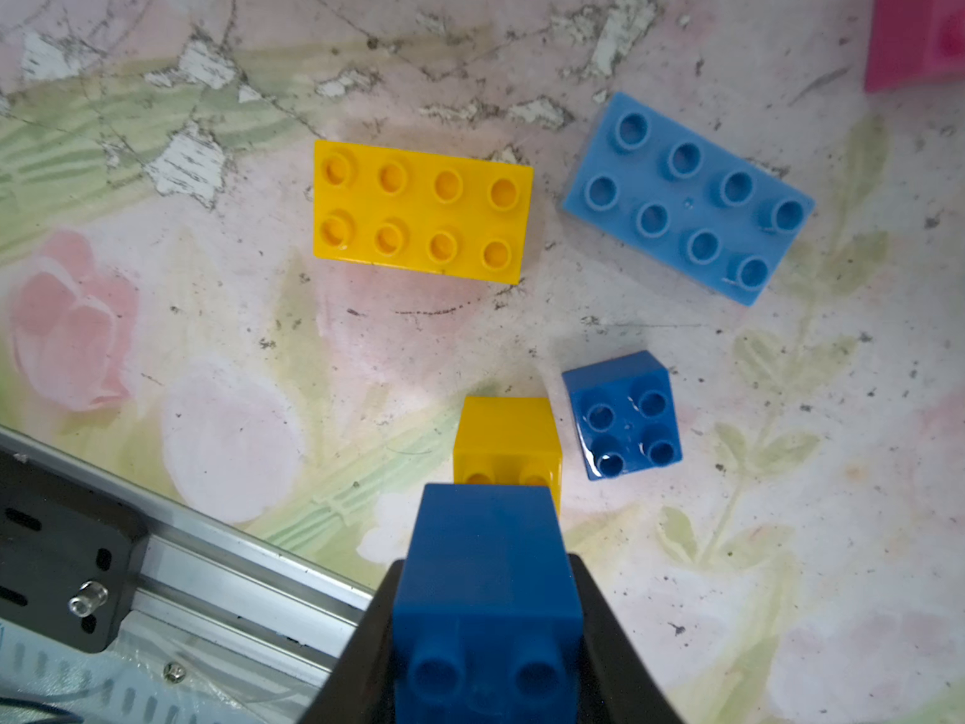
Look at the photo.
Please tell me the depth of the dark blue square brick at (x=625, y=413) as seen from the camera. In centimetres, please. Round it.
Roughly 14 cm from the viewpoint.

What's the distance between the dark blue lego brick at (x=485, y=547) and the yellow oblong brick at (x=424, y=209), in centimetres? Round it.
9 cm

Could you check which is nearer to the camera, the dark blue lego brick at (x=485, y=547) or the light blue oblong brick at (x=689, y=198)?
The dark blue lego brick is closer.

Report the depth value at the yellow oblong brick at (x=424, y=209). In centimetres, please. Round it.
Looks like 12 cm.

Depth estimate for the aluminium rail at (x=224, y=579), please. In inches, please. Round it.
7 in from the camera.

